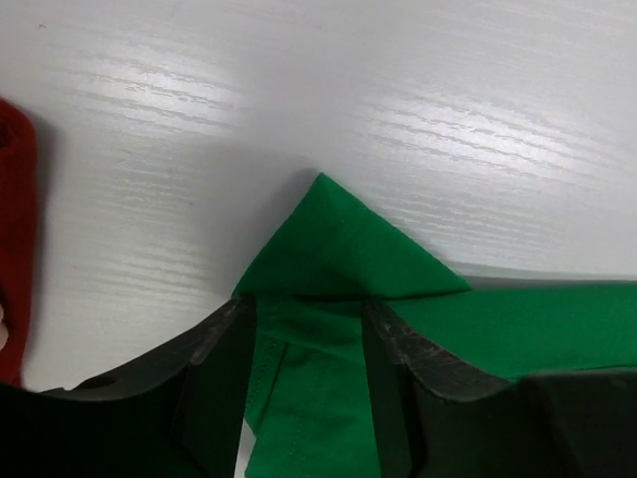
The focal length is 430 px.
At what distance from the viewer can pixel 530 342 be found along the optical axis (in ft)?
0.558

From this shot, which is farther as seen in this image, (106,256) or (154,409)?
(106,256)

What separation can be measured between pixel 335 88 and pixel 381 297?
2.93 inches

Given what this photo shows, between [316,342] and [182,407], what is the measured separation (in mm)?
87

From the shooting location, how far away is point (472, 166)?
151 millimetres

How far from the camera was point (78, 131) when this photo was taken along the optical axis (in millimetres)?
135

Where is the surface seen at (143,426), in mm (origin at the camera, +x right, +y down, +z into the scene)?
(-25, 27, 60)

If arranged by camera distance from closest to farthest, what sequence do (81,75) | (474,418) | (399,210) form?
(474,418)
(81,75)
(399,210)

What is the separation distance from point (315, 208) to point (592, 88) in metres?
0.105

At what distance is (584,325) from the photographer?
6.76 inches

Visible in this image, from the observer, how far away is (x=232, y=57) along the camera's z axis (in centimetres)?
13.2

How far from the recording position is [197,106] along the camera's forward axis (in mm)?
136

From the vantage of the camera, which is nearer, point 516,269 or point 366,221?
point 366,221

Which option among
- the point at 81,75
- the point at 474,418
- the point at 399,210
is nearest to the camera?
the point at 474,418

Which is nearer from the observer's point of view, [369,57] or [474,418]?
[474,418]

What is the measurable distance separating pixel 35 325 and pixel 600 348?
8.82 inches

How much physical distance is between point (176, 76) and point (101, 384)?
9.7 cm

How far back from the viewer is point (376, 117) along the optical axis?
0.142 meters

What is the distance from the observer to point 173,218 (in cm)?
14.7

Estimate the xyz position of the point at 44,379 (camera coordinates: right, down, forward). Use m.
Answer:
(-0.107, 0.055, 0.164)

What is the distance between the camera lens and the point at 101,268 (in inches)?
5.94

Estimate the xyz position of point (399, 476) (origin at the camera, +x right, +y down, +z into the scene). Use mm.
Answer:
(16, 47, 82)

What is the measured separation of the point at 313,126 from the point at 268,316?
6.8 cm
